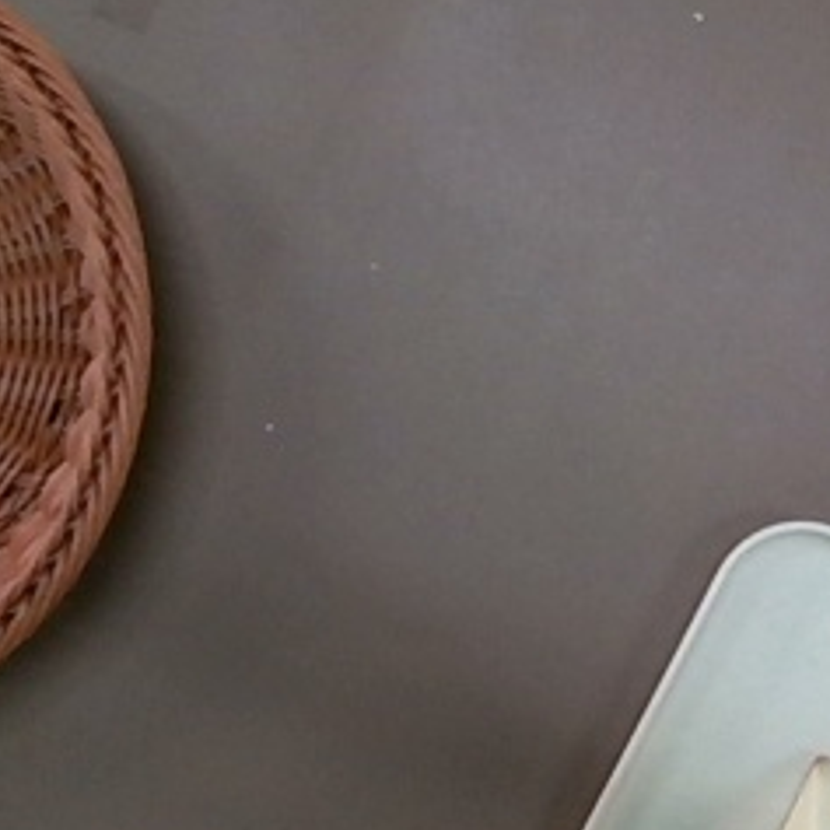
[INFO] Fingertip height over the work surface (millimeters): 344
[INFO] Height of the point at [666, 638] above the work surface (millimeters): 0
